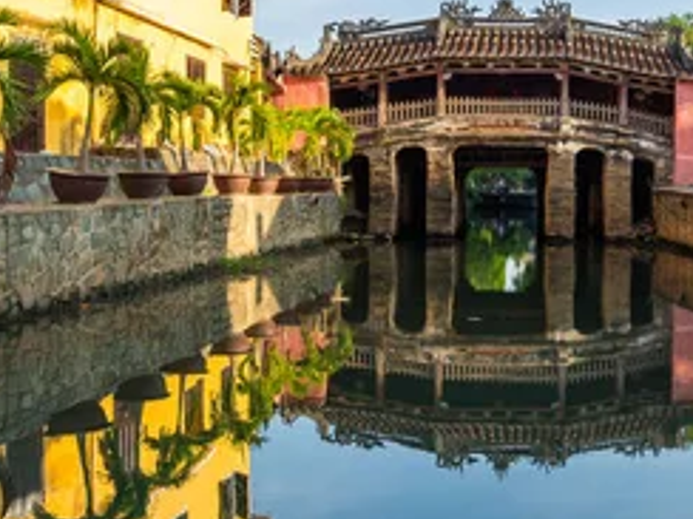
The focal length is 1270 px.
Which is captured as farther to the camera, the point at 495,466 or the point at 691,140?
the point at 691,140

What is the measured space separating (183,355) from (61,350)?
996 millimetres

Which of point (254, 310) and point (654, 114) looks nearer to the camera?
point (254, 310)

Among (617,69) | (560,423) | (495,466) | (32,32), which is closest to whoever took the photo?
(495,466)

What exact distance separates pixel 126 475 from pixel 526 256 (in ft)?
72.6

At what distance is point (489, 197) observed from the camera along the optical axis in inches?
2379

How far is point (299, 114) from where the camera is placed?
87.5 ft

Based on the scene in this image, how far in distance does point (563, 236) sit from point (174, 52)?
12295mm

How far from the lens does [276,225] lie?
23546 millimetres

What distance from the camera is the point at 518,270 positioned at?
24147 millimetres

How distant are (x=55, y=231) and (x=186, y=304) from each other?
2104 mm

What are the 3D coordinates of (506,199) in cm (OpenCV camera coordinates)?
(765, -284, 6010)

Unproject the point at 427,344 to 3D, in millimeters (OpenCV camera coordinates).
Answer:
(841, 883, 13097)

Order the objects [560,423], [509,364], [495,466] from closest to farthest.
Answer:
[495,466] → [560,423] → [509,364]

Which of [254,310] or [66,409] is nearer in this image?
[66,409]

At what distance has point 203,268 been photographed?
1873 centimetres

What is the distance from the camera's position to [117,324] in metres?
12.6

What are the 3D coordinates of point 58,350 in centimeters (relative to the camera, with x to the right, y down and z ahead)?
(-239, 76, 1084)

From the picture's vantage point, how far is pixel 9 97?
39.3 feet

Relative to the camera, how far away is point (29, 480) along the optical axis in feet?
21.8

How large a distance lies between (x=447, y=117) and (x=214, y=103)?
11349mm

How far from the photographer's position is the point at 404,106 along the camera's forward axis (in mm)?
31557

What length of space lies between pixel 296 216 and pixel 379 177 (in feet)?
23.2
